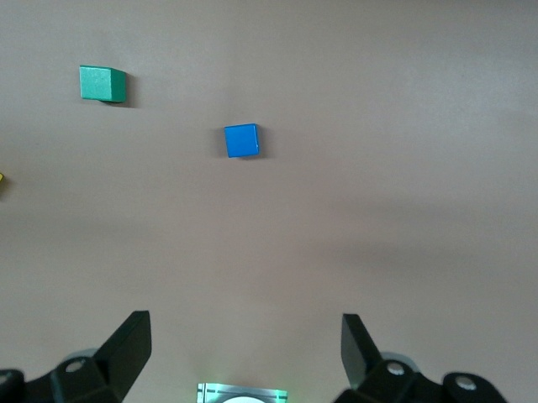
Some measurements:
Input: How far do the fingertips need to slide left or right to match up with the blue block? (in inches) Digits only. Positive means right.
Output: -1.2
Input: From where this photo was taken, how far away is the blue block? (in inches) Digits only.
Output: 20.5
